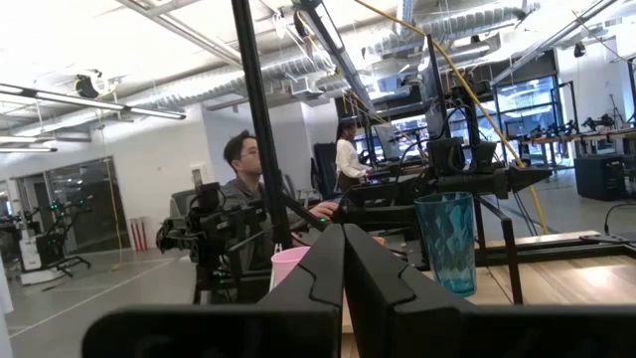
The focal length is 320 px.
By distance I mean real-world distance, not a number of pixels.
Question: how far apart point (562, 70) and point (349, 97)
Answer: Straight line: 3.40 m.

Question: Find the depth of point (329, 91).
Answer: Roughly 5.41 m from the viewpoint.

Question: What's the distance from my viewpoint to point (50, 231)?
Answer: I'd estimate 4.74 m.

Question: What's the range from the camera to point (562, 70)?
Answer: Somewhere near 5.08 m.

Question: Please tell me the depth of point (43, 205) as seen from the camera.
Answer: It's 4.91 m away.

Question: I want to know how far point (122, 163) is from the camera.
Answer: Approximately 5.01 m.

